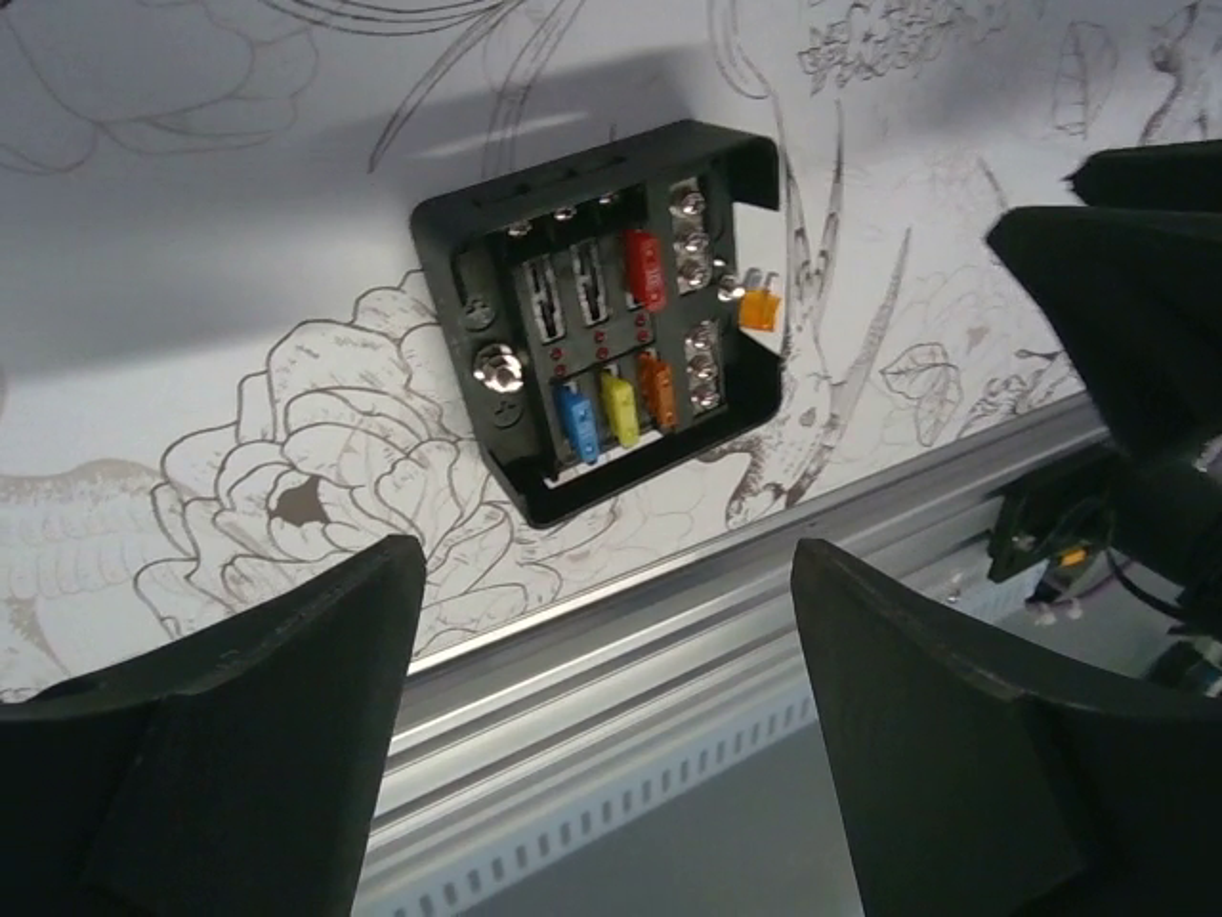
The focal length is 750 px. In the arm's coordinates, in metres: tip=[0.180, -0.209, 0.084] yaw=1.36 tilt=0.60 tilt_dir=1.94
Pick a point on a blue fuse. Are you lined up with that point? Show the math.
Blue fuse: at (579, 425)
Spot straight below the gripper: (456, 402)
Error right in the picture ≈ 0.024 m
Error up in the picture ≈ -0.001 m
Picture right, in the arm's axes = (cos(yaw), sin(yaw)) = (cos(1.36), sin(1.36)) = (0.209, 0.978)
Picture up, in the arm's axes = (-sin(yaw), cos(yaw)) = (-0.978, 0.209)
Move = error right × picture right + error up × picture up = 0.024 × (0.209, 0.978) + (-0.001) × (-0.978, 0.209) = (0.006, 0.023) m
New position = tip + move = (0.180, -0.209) + (0.006, 0.023) = (0.186, -0.186) m
Distance to move = √(0.006² + 0.023²) = 0.024 m
Lined up (within 0.02 m)? 0.024 ≥ 0.02, so no
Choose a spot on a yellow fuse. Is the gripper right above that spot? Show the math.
Yellow fuse: at (617, 392)
Spot straight below the gripper: (456, 402)
Error right in the picture ≈ 0.036 m
Error up in the picture ≈ 0.006 m
Picture right, in the arm's axes = (cos(yaw), sin(yaw)) = (cos(1.36), sin(1.36)) = (0.209, 0.978)
Picture up, in the arm's axes = (-sin(yaw), cos(yaw)) = (-0.978, 0.209)
Move = error right × picture right + error up × picture up = 0.036 × (0.209, 0.978) + 0.006 × (-0.978, 0.209) = (0.002, 0.036) m
New position = tip + move = (0.180, -0.209) + (0.002, 0.036) = (0.182, -0.173) m
Distance to move = √(0.002² + 0.036²) = 0.036 m
Lined up (within 0.02 m)? 0.036 ≥ 0.02, so no
